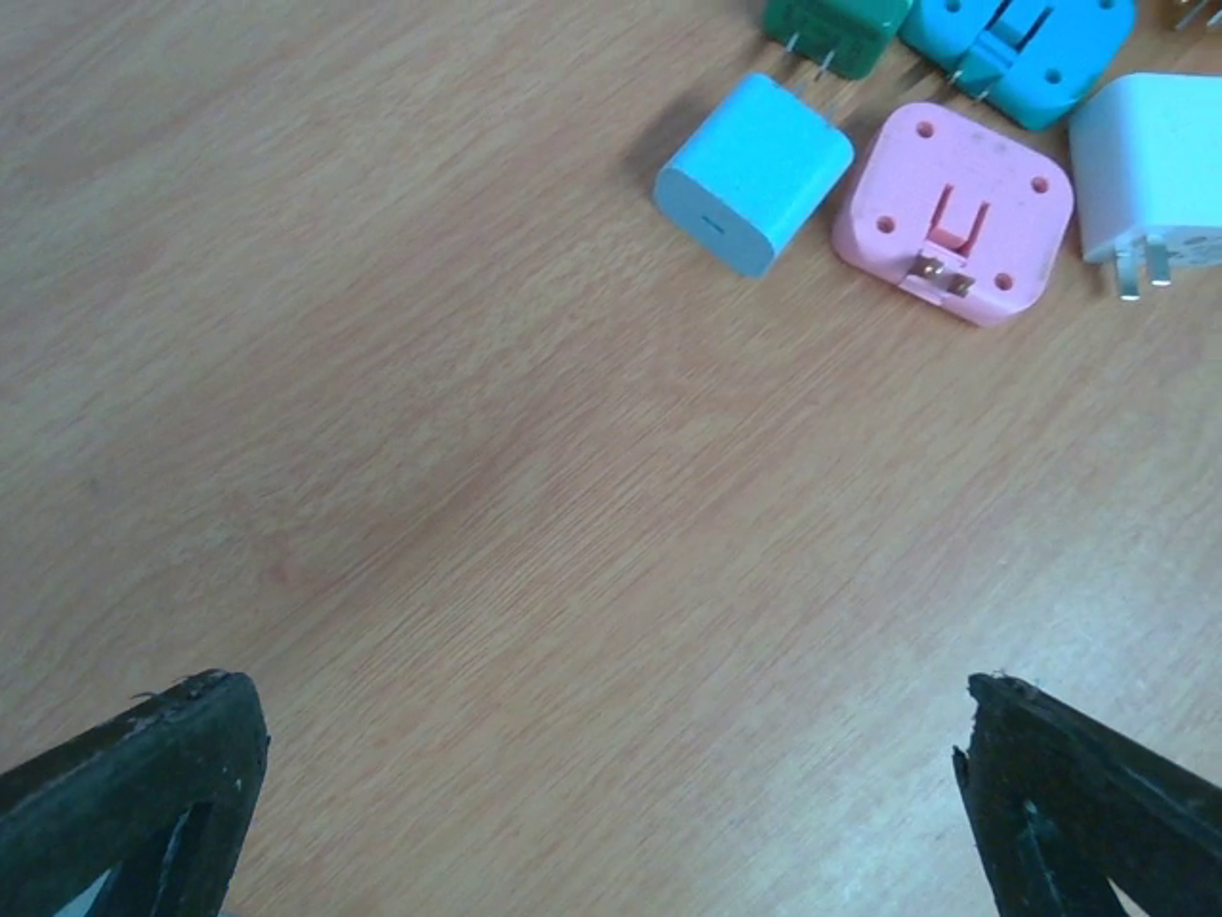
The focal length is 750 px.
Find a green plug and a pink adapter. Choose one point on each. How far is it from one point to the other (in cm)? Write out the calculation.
Green plug: at (846, 37), depth ≈ 23.5 cm
Pink adapter: at (957, 211), depth ≈ 22.7 cm
Gap in the image plane ≈ 6.6 cm
Depth gap = 23.5 − 22.7 = 0.8 cm
Total distance = √(gap in the image plane² + depth gap²) = √(6.6² + 0.8²) = 6.6 cm
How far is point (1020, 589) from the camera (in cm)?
22.5
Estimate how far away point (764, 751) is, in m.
0.21
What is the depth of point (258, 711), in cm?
9.3
